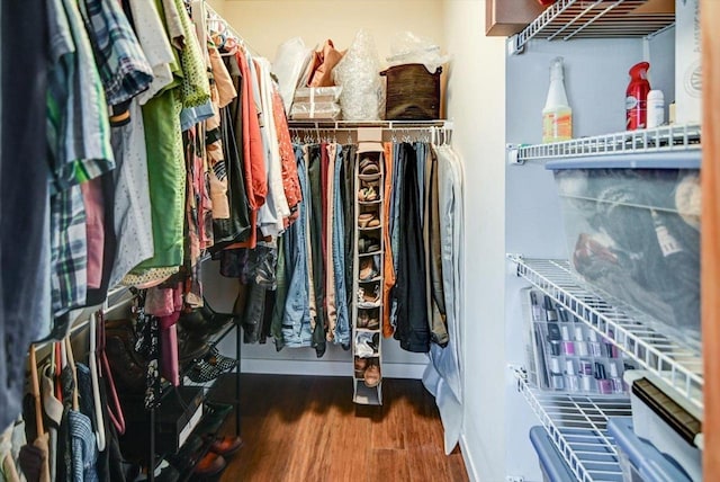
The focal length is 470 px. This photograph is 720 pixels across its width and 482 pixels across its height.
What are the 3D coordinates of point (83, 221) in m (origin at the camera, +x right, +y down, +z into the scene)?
(-0.43, -0.03, 0.75)

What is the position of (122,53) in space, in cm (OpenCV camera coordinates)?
(-36, -28, 72)

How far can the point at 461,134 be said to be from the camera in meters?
2.19

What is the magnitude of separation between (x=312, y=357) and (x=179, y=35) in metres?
2.32

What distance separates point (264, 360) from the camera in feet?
9.72

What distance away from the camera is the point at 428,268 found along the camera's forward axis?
92.0 inches

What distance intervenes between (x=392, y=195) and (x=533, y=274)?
131 centimetres

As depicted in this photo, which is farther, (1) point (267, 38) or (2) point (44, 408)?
(1) point (267, 38)

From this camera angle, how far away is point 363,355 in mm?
2414

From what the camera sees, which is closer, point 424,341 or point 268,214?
point 268,214

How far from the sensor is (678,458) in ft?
2.22

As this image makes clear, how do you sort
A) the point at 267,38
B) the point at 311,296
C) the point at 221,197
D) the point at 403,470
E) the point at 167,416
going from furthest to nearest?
the point at 267,38, the point at 311,296, the point at 403,470, the point at 167,416, the point at 221,197

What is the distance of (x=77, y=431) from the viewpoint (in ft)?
3.71

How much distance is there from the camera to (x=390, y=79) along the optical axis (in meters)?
2.54

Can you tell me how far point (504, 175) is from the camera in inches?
52.9

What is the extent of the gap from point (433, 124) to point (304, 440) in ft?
5.74

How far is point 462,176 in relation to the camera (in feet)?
7.03

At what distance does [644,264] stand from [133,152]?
0.90 meters

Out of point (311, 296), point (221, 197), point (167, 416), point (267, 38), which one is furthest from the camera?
point (267, 38)

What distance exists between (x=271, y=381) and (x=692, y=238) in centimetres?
262

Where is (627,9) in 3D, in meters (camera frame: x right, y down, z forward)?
(0.59, -0.51, 1.05)

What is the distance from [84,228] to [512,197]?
1.04 m

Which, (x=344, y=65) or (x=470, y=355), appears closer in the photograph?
(x=470, y=355)
